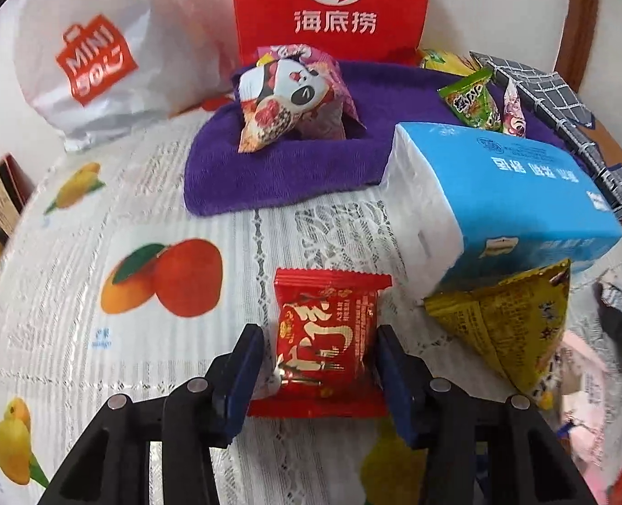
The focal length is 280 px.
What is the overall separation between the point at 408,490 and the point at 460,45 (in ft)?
1.951

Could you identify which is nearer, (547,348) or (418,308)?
(547,348)

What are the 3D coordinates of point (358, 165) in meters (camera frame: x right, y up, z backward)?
(0.029, 0.054, -0.166)

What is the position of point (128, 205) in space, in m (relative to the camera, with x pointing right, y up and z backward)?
(-0.142, 0.038, -0.183)

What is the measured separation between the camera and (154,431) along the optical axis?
0.200 ft

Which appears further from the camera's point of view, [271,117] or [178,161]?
[178,161]

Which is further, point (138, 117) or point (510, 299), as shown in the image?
point (138, 117)

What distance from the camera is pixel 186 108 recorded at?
0.285m

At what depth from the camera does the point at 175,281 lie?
0.471ft

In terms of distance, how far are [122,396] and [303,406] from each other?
0.066 m

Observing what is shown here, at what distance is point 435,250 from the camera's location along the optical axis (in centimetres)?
11.2

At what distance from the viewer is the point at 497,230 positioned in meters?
0.091

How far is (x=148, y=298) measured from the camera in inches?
5.38

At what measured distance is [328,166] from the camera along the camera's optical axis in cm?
16.3

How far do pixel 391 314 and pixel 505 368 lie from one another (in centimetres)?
6.4

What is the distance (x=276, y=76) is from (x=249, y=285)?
11.8 cm

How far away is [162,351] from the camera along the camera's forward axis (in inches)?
4.68
